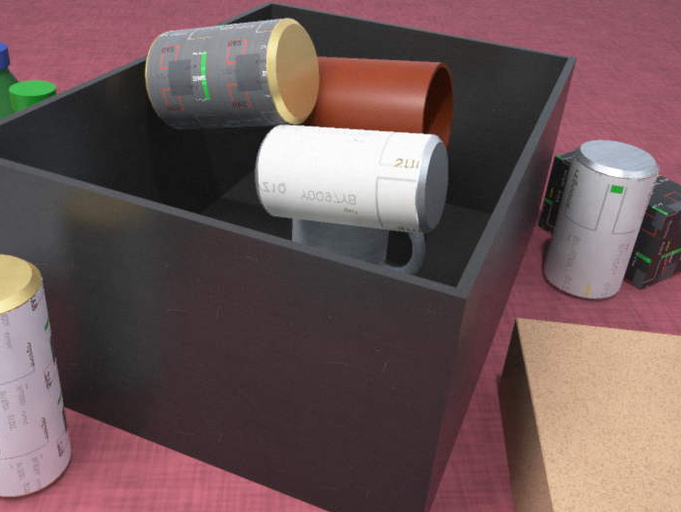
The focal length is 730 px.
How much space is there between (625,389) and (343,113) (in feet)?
0.898

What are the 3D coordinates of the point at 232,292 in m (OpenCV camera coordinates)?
(-0.055, 0.018, 0.370)

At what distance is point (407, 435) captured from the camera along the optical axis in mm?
371

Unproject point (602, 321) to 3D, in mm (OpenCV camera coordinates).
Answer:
(214, 54, 599)

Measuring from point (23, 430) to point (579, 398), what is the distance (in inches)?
12.13

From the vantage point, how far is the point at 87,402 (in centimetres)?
46.5

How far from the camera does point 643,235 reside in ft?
2.048

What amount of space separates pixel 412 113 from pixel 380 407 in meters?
0.240

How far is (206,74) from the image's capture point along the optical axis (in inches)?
20.00

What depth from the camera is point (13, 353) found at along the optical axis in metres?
0.364

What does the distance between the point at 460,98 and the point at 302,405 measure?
0.396 m

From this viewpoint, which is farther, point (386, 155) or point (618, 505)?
point (386, 155)

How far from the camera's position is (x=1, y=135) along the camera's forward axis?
1.428ft

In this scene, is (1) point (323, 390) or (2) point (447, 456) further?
(2) point (447, 456)

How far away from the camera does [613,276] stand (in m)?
0.609

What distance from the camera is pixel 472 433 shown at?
1.589 feet

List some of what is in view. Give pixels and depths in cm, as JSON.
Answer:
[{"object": "can", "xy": [5, 375], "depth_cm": 36.8}]
